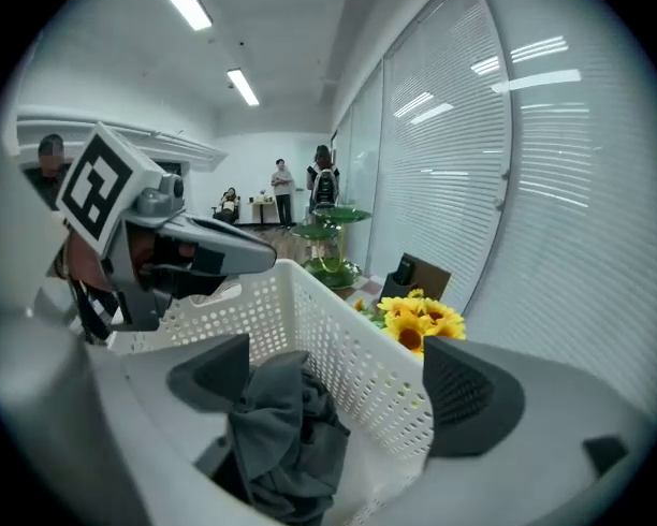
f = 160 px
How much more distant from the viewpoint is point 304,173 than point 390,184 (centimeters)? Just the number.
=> 267
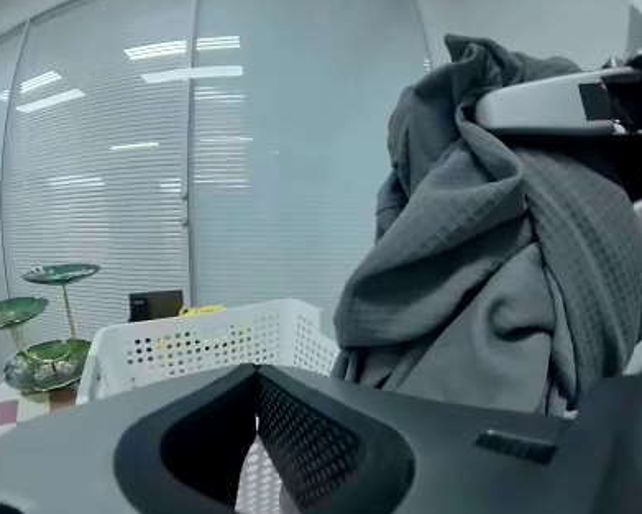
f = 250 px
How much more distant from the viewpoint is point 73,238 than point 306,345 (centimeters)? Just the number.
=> 29
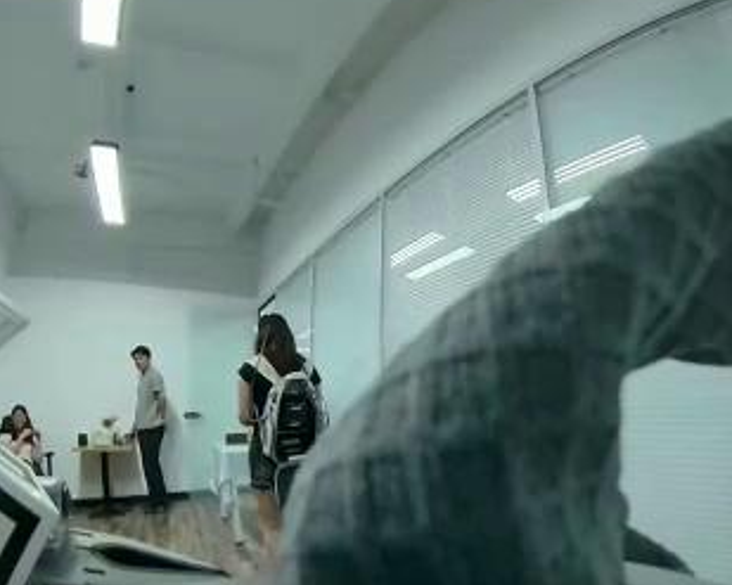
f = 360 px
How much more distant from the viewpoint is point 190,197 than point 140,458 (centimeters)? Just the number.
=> 60
